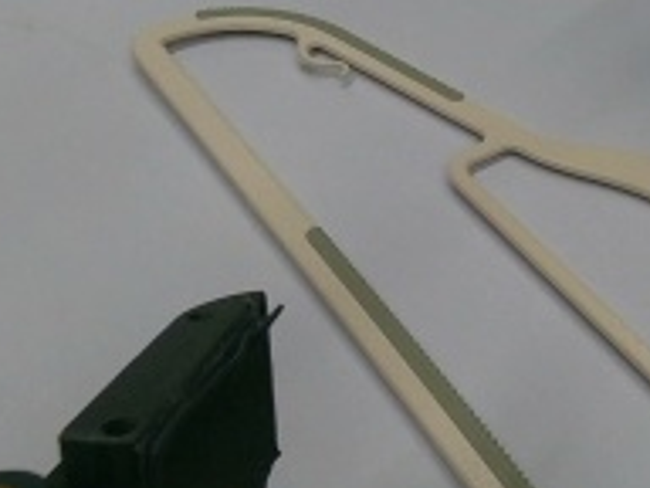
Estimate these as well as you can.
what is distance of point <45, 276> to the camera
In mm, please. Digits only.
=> 231
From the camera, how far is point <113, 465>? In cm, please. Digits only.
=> 7
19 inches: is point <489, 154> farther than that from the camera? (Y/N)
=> N
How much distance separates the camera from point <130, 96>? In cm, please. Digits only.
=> 29
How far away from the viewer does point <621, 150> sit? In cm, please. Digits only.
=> 24
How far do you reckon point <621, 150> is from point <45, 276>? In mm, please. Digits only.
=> 184
